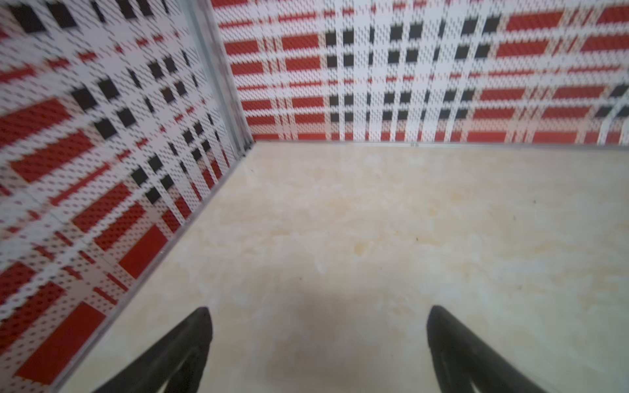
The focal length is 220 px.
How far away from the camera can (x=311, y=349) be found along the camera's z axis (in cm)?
19.7

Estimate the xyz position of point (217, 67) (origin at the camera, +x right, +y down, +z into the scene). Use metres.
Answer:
(-0.194, -0.226, 0.420)

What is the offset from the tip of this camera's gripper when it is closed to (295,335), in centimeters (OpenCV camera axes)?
(-2.1, 7.3, 11.2)

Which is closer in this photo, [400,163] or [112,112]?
[112,112]

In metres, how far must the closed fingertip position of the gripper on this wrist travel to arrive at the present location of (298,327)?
0.137

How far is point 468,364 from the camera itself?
2.74 inches

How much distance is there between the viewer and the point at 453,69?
387mm

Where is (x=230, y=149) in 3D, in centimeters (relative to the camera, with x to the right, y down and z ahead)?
(-20.5, -9.6, 51.1)

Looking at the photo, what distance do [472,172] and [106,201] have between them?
51.6 centimetres

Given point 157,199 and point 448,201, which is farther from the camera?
point 157,199

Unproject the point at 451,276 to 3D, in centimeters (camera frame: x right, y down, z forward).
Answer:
(13.9, 8.1, 23.3)

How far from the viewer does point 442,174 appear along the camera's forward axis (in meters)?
0.355

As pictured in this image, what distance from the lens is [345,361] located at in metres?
0.189

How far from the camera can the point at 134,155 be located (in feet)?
1.002

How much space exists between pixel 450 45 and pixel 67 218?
1.867 ft

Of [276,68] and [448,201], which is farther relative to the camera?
[276,68]

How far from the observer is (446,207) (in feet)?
0.994

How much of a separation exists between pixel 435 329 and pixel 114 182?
0.371 metres

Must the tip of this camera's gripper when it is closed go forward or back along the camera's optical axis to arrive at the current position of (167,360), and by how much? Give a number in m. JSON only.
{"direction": "back", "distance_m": 0.025}

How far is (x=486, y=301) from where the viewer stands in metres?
0.212

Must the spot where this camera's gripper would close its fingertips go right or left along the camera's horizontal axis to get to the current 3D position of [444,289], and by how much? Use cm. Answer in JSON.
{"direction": "right", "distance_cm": 12.8}

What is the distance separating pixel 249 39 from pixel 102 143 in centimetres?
28.7

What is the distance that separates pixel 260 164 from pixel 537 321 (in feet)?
1.355

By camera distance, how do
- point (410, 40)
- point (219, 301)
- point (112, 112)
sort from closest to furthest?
point (219, 301) → point (112, 112) → point (410, 40)

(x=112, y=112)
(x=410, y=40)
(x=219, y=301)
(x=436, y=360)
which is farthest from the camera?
(x=410, y=40)

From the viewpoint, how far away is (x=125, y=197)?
0.973 ft

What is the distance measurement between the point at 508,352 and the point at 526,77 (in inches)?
16.29
